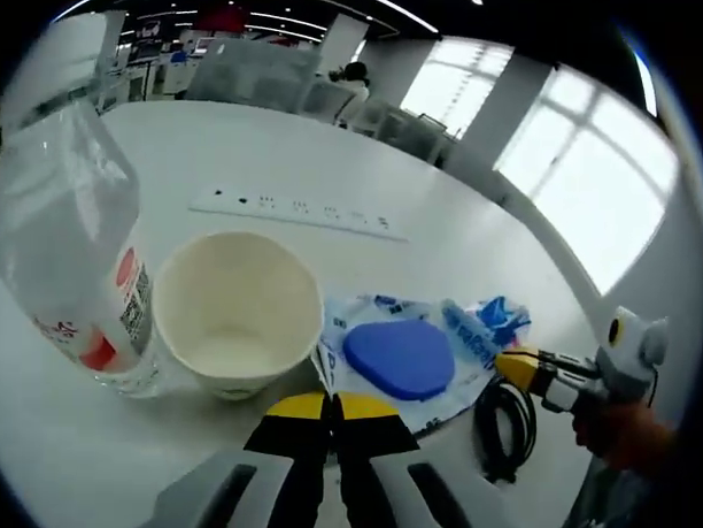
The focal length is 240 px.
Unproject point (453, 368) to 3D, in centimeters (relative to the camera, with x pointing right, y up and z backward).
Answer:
(9.0, -9.0, -18.7)

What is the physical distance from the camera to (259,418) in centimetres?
12.7

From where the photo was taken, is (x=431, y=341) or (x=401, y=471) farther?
(x=431, y=341)

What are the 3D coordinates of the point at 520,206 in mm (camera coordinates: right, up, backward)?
(1726, 607, -1996)

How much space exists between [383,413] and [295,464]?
0.135 feet

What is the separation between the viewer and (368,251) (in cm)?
29.8

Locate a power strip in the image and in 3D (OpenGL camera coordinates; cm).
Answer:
[295, 207], at (-7.1, 7.3, -30.2)

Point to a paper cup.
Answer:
(238, 313)

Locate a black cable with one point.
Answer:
(504, 425)

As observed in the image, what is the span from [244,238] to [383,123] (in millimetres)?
1792

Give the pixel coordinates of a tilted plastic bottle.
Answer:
[66,232]

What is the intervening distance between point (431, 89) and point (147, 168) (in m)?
4.294

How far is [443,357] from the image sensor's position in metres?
0.191

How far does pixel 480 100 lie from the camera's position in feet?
7.733

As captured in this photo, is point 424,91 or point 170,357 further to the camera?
point 424,91

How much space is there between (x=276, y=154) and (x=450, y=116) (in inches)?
137.46

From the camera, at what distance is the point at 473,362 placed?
0.220m

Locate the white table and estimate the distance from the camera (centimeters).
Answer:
[468,244], 46.3 centimeters

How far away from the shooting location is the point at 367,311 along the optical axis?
206mm

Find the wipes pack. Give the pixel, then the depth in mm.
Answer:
(404, 354), 176 mm

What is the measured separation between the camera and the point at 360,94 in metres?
1.769

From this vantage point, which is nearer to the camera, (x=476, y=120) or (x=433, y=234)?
(x=433, y=234)

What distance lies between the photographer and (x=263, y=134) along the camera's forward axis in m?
0.461
